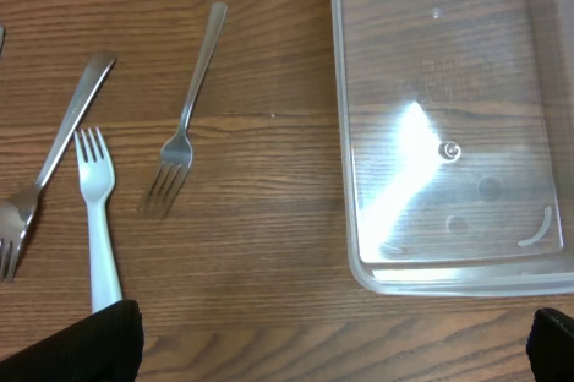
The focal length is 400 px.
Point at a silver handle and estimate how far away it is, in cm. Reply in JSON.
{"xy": [100, 63], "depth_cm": 31.3}
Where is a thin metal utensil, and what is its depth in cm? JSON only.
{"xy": [171, 170], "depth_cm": 30.0}
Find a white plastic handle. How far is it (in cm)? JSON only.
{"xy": [107, 289], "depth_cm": 27.8}
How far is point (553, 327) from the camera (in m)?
0.086
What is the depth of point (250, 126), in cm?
30.9
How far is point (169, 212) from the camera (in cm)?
29.4
